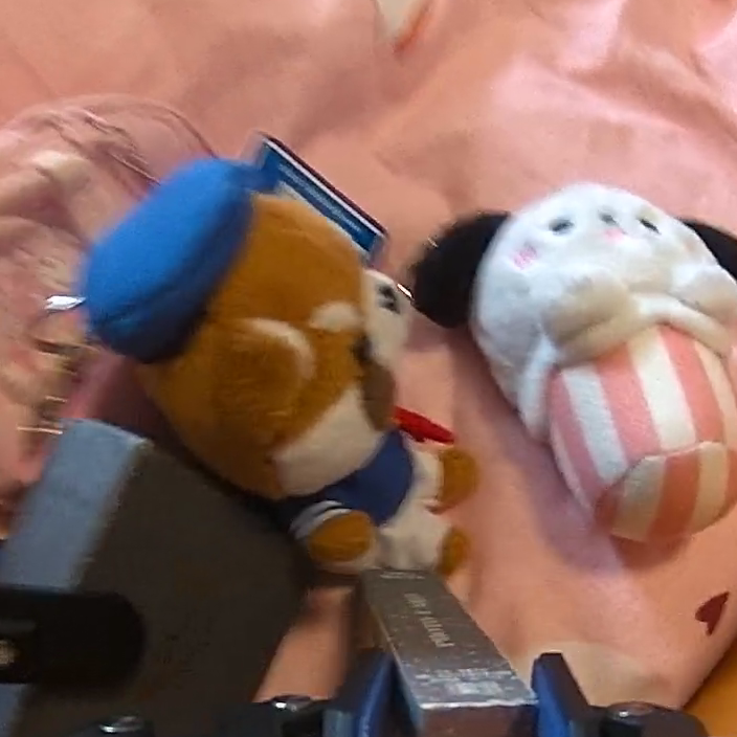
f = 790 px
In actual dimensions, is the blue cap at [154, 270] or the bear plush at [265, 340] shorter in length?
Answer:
the blue cap
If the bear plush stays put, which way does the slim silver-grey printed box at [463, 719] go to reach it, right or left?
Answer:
left
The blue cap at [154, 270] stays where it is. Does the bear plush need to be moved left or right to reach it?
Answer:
left
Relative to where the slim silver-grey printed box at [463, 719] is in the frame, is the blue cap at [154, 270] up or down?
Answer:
up
